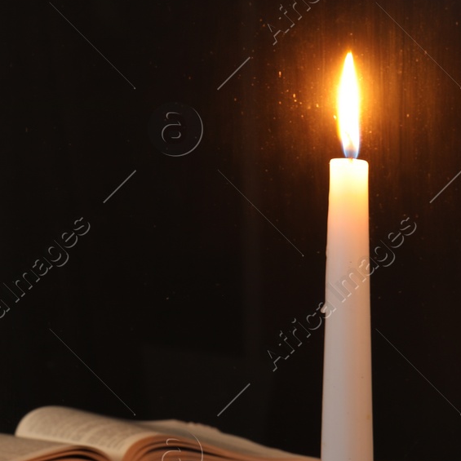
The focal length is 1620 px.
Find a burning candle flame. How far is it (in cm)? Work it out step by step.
Location: (349, 109)
Edges: (348, 52), (351, 159)
Size in pixels = sqrt((351 - 348)^2 + (159 - 52)^2) = 107 px
Real size: about 4.8 cm
Depth = focal length * real size / size in pixels = 1620 * 4.8 / 107 = 72.7 cm
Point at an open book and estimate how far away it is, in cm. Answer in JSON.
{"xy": [112, 457], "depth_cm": 94.7}
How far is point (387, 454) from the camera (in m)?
1.06
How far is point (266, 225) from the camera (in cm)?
103.2
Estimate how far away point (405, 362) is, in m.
1.04
